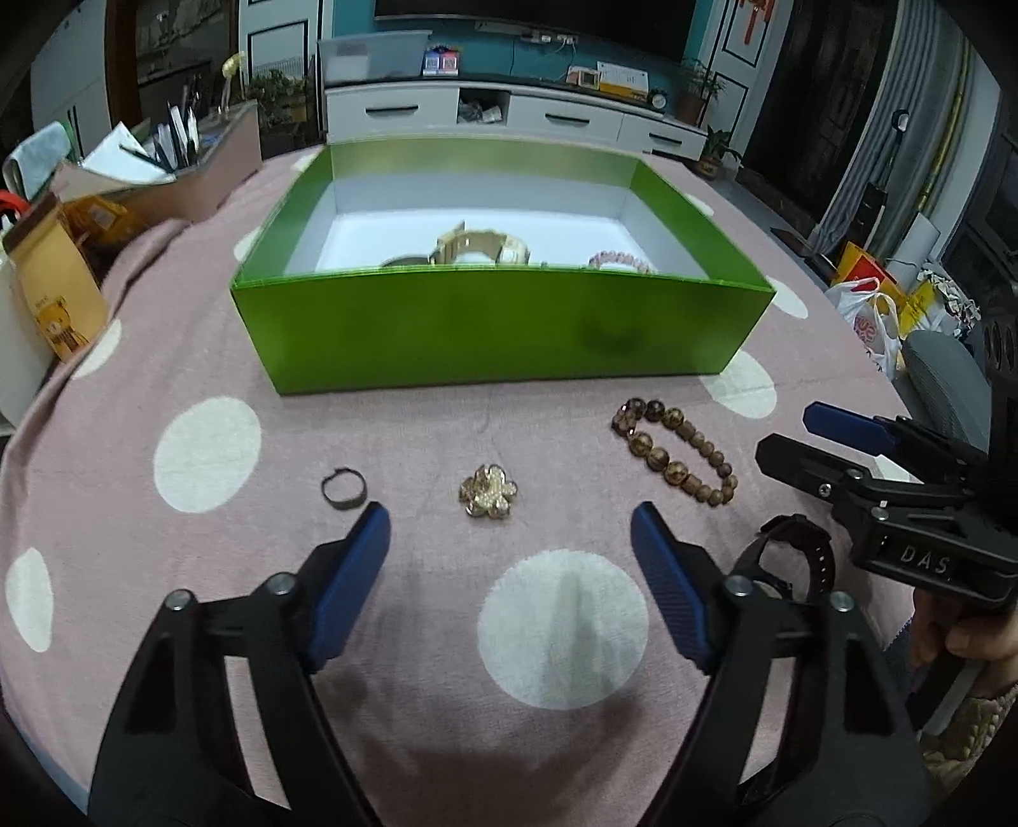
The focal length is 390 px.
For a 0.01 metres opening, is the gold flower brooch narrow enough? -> No
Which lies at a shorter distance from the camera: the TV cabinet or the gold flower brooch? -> The gold flower brooch
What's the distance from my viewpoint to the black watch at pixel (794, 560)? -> 0.161 metres
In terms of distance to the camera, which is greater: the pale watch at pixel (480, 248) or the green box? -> The pale watch
